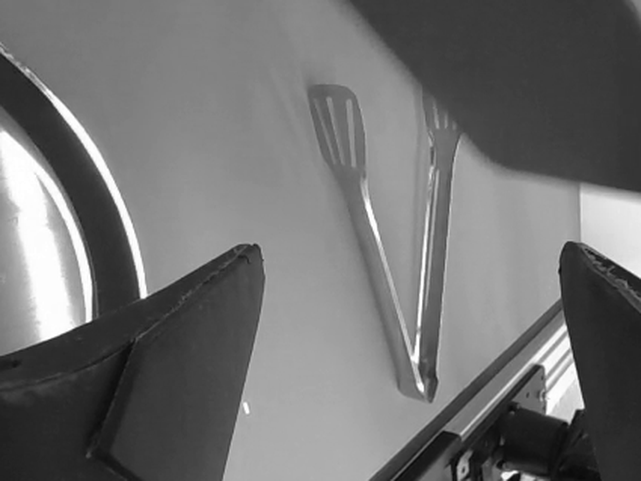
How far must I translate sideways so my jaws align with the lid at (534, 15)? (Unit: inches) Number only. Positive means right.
1.7
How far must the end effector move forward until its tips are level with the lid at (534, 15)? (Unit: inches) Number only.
4.0
